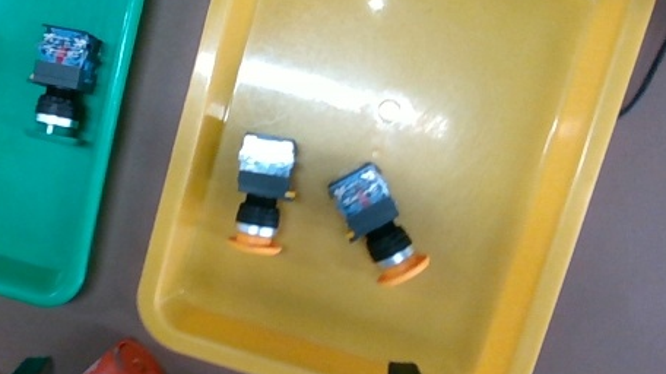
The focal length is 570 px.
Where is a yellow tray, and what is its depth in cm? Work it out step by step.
Location: (440, 37)
Endpoints: (189, 92), (589, 195)
Size in the image = sqrt((589 - 189)^2 + (195 - 92)^2) = 413 px
True size: about 26.3 cm
Distance from the camera = focal length * true size / size in the image = 570 * 26.3 / 413 = 36.3 cm
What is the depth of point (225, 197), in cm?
40.3
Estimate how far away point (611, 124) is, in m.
0.346
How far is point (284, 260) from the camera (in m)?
0.403
